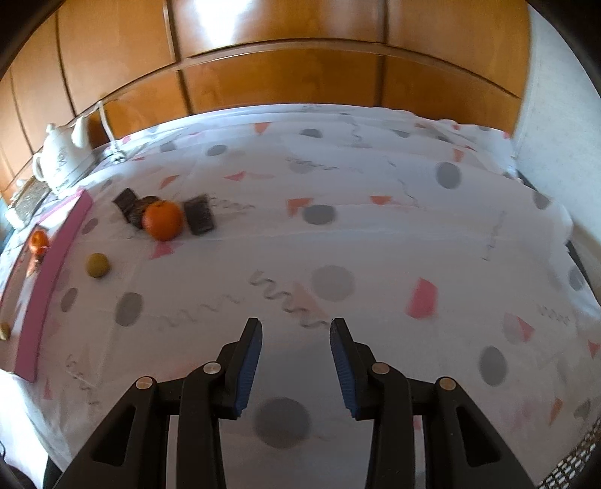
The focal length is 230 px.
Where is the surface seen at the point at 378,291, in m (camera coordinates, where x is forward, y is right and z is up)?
(0.156, 0.058, -0.021)

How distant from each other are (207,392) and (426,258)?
0.590 feet

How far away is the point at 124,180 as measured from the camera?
282 millimetres

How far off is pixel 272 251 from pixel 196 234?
0.076 metres

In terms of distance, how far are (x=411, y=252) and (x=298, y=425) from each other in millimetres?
153

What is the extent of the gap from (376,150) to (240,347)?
252 mm

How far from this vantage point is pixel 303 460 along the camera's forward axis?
0.089 meters

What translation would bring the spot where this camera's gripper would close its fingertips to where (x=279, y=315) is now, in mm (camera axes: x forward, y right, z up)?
(20, -12, 2)

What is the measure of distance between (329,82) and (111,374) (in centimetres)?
51.3

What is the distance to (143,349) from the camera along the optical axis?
131mm

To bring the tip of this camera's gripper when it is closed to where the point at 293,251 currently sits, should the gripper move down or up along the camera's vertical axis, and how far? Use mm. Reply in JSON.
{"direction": "up", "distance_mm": 46}

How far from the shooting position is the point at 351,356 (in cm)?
8.0

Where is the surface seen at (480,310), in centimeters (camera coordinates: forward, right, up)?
(13.7, 14.7, -3.8)

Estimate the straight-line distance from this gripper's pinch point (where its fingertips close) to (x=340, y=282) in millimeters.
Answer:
51

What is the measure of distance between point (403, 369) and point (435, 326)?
0.040 m

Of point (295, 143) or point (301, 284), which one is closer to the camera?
point (301, 284)

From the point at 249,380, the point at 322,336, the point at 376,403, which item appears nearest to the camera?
the point at 376,403

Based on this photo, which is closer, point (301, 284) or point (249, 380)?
point (249, 380)

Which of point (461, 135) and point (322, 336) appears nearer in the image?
point (322, 336)

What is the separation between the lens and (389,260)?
0.561 ft

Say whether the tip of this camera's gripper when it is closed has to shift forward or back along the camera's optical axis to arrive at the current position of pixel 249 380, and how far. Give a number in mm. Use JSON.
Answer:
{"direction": "back", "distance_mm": 46}

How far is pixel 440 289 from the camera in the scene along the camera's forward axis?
15.2 cm

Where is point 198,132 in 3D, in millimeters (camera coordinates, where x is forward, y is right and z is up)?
(297, -152, 202)

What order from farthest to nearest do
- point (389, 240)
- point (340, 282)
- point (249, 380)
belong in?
point (389, 240), point (340, 282), point (249, 380)

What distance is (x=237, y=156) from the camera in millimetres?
285

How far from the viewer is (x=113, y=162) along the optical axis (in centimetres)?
32.7

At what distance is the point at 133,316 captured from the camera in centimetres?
14.7
